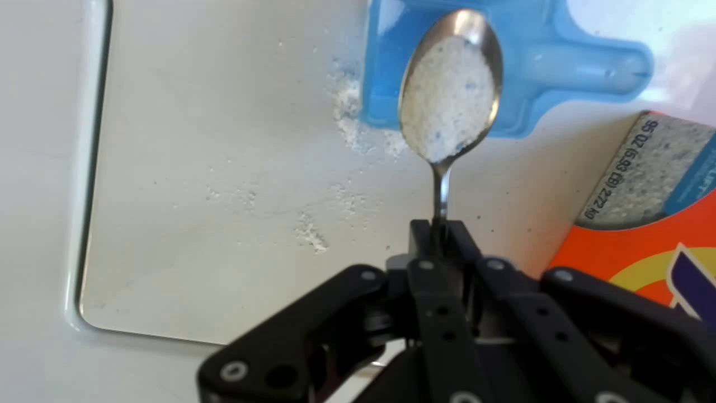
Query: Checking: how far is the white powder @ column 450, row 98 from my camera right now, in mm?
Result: 151
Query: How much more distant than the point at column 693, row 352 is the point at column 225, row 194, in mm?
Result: 122
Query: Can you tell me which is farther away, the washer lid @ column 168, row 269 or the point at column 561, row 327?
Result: washer lid @ column 168, row 269
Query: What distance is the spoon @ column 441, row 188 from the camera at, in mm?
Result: 166
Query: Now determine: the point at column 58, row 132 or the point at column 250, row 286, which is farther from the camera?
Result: point at column 250, row 286
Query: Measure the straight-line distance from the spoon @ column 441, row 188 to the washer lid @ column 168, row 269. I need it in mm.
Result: 157
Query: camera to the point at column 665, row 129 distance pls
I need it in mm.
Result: 221
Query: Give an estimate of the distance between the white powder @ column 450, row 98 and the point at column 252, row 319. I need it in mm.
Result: 176
